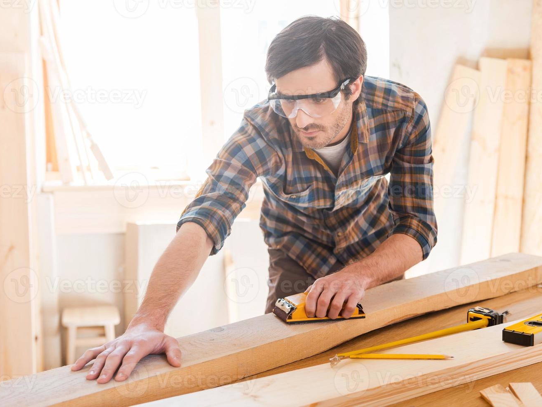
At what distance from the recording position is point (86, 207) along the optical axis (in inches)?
125

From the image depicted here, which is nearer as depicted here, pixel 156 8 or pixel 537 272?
pixel 537 272

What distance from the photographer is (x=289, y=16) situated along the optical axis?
11.5 feet

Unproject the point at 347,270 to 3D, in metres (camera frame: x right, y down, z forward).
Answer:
(0.23, 0.20, 1.50)

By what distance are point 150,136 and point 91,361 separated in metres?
2.57

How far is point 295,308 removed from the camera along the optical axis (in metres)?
1.31

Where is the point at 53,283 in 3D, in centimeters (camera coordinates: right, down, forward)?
(-135, 50, 313)

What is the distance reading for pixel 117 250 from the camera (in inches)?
130

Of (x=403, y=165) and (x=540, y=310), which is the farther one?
(x=403, y=165)

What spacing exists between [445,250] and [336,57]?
2183mm

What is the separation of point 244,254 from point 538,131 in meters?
2.02

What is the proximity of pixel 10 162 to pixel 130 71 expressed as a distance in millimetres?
1057

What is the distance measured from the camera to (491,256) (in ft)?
11.1

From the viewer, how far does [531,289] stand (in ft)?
5.60

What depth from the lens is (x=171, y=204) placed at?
3299 millimetres

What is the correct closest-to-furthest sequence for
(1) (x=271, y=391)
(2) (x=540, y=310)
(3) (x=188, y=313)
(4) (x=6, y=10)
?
(1) (x=271, y=391) → (2) (x=540, y=310) → (4) (x=6, y=10) → (3) (x=188, y=313)

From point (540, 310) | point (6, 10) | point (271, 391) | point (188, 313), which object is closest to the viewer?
point (271, 391)

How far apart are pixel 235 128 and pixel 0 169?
1.51 meters

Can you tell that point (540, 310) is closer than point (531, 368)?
No

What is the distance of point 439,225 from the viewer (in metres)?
3.37

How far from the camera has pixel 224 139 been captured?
135 inches

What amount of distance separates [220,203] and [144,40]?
2.25 m

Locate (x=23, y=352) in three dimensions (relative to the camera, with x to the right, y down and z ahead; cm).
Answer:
(-135, 81, 274)
